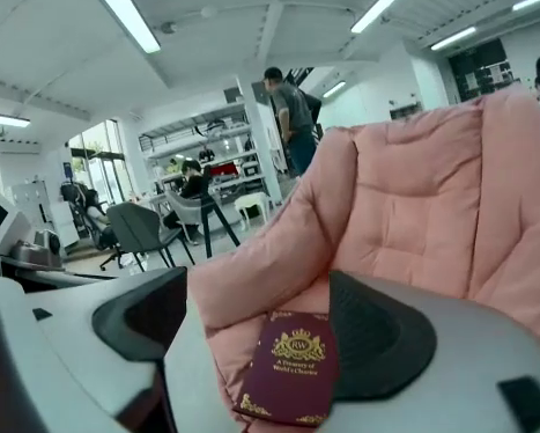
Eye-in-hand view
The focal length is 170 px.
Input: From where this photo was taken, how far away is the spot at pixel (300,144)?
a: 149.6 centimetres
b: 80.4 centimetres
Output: a
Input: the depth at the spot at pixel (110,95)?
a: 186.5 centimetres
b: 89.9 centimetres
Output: a
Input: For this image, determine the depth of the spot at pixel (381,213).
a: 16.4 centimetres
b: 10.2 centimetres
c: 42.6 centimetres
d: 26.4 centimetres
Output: c
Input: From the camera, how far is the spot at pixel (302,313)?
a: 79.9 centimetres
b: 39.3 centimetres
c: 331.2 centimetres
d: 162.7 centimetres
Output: b
